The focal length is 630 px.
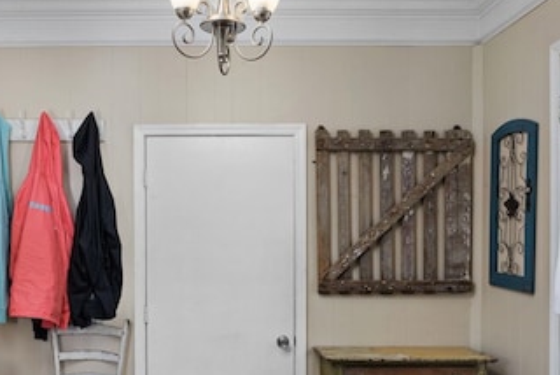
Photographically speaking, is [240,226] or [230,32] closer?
[230,32]

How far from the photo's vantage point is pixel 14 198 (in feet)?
11.0

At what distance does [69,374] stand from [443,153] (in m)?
2.43

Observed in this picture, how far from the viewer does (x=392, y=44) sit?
3.72 m

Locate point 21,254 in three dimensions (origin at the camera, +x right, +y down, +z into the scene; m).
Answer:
(-1.37, 0.36, 3.21)

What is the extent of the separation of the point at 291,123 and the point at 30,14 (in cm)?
157

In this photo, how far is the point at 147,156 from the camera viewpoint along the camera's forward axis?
3.54m

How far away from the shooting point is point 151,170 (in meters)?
3.53

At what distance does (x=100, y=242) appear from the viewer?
334 cm

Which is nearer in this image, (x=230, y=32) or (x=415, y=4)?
(x=230, y=32)

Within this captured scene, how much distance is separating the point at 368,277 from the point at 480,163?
0.90 metres

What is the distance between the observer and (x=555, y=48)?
295cm

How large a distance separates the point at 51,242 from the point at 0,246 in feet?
0.90

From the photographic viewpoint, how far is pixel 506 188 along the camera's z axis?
11.0 ft

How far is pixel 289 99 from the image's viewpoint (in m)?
3.64

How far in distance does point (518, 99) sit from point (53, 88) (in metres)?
2.47

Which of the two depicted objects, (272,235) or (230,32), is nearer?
(230,32)

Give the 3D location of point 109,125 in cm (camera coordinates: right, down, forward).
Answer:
(-97, -35, 353)

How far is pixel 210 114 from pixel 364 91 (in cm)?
89

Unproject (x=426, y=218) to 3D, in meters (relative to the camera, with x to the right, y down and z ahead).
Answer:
(0.81, 0.18, 3.62)

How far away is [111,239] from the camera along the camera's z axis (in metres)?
3.35
